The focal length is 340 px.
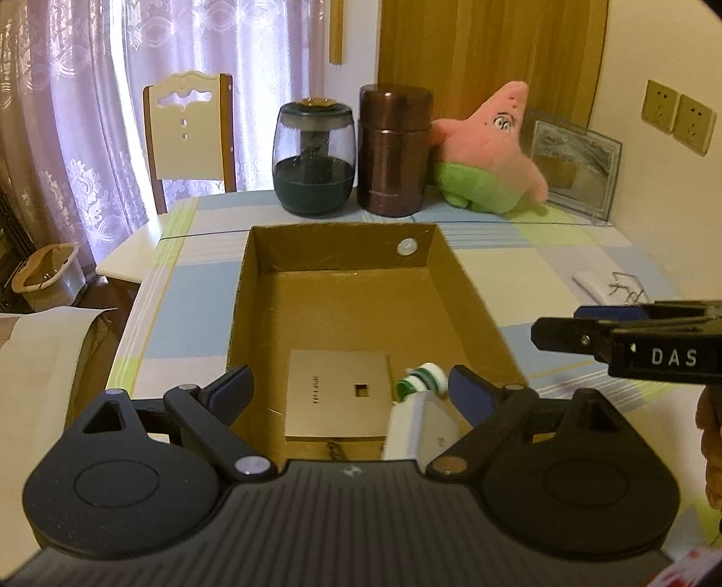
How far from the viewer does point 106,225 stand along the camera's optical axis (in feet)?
4.23

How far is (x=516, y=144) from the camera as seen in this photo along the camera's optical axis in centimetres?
47.4

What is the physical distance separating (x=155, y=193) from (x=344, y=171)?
103.6 centimetres

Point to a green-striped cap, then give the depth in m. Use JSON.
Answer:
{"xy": [426, 379], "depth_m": 0.260}

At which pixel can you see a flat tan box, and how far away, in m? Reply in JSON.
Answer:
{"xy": [338, 393], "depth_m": 0.271}

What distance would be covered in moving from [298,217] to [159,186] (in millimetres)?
967

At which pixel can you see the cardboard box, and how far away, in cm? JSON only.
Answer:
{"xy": [469, 289], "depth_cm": 31.0}

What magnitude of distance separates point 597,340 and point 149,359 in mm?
362

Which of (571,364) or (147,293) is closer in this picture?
(571,364)

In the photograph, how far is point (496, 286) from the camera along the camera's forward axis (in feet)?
1.30

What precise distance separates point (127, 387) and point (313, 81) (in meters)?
1.30

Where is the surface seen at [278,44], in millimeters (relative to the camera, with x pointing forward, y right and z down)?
(1020, -281, -924)

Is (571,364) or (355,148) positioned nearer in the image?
(571,364)

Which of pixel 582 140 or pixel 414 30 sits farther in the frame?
pixel 582 140

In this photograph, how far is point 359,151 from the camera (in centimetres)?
47.7

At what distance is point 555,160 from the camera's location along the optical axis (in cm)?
53.7

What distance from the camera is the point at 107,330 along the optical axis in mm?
723

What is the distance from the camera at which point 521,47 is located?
1.434 feet

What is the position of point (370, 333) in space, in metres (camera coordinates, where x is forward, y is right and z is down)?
(0.331, 0.018, 0.045)

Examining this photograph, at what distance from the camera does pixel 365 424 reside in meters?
0.25
